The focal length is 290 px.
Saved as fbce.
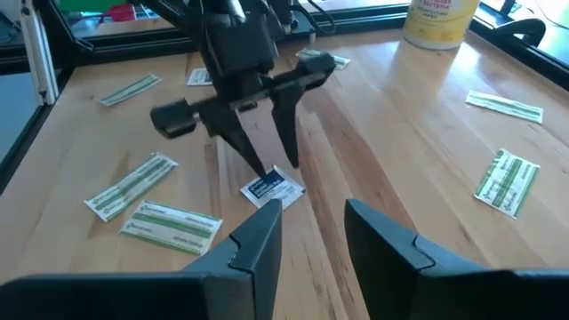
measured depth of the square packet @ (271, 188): 30.0 cm
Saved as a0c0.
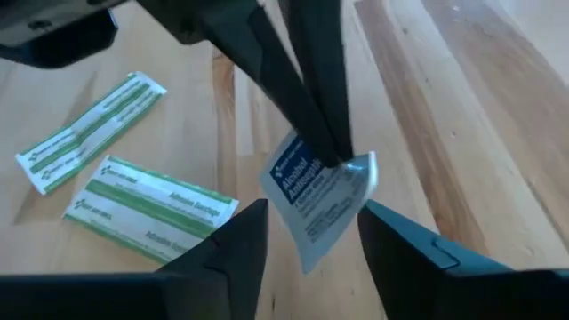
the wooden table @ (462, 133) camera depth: 14.2 cm
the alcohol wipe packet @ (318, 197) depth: 10.2 cm
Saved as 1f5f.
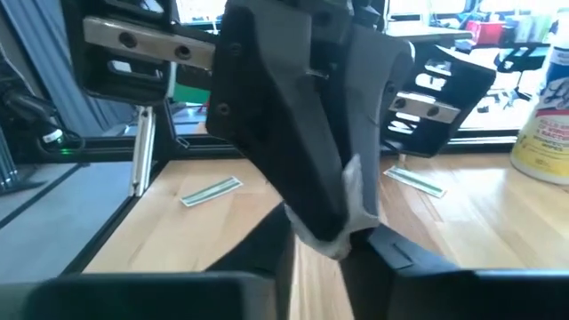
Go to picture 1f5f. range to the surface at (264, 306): 4.6 cm
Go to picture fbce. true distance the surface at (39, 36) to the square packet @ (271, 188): 42.2 cm
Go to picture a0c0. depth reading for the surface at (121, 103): 18.8 cm
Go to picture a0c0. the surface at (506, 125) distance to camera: 14.1 cm
